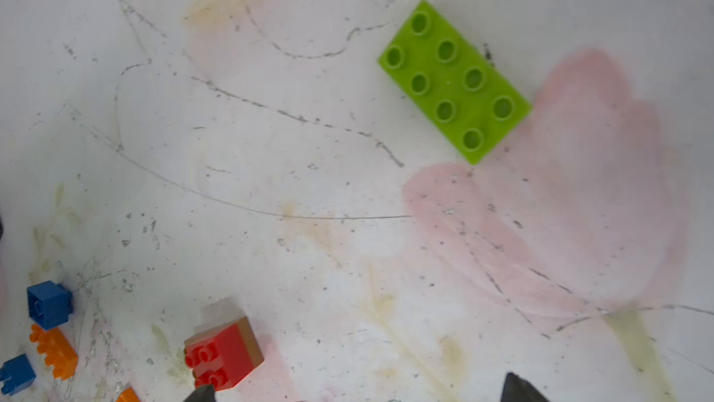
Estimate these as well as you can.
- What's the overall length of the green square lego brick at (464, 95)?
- I'd guess 2.5in.
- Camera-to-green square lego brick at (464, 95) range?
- Estimated at 5.8in.
